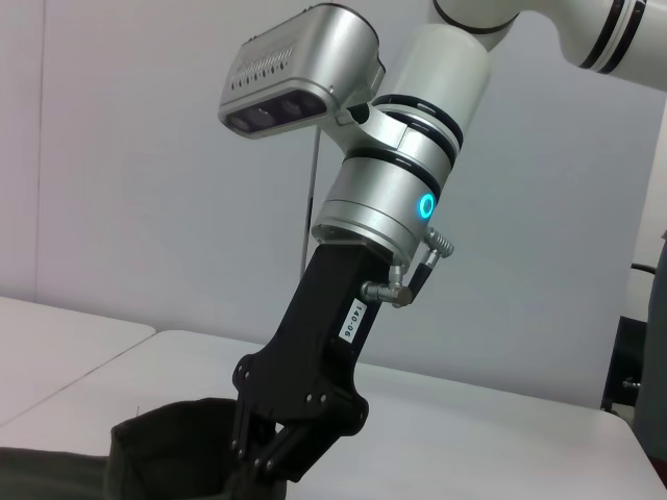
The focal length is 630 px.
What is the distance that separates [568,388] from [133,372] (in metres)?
0.521

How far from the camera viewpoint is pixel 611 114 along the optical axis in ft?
2.400

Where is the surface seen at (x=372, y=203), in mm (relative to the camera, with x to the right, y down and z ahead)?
(24, -27, 337)

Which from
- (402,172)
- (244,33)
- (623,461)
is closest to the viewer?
(402,172)

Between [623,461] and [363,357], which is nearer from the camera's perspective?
[623,461]

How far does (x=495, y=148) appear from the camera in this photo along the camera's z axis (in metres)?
0.759

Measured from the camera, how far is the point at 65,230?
0.879m

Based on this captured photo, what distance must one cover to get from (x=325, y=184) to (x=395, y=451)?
0.346 meters

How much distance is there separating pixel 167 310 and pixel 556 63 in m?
0.581

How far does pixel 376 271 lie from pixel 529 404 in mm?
497

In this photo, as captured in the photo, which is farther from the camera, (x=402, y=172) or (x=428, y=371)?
(x=428, y=371)

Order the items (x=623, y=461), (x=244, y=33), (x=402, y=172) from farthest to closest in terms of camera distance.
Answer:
1. (x=244, y=33)
2. (x=623, y=461)
3. (x=402, y=172)

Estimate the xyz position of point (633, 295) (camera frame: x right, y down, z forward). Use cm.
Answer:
(108.1, 14.5, 226.3)

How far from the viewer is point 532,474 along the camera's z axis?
0.591 meters

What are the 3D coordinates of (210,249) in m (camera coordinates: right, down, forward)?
(-0.155, -0.006, 0.845)

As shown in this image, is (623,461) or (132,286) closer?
(623,461)

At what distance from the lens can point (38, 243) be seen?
2.921 ft

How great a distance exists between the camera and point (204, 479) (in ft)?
1.527

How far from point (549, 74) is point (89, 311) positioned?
2.207 feet

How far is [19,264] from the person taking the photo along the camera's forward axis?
0.903 metres

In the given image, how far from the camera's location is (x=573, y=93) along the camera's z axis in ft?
2.410

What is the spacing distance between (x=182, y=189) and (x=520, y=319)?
0.462m

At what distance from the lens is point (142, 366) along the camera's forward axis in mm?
730
